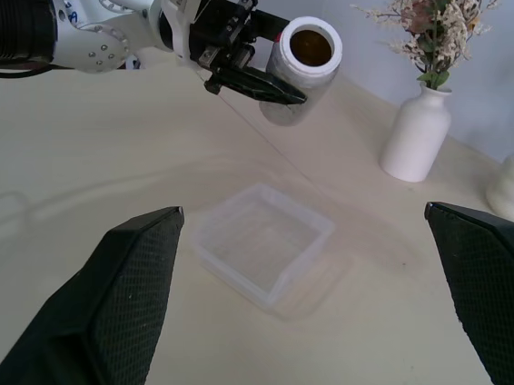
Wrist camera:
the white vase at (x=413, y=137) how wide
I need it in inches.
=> 3.0in.
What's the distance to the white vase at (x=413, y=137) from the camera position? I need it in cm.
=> 53.4cm.
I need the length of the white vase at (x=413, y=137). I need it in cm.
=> 14.0cm.
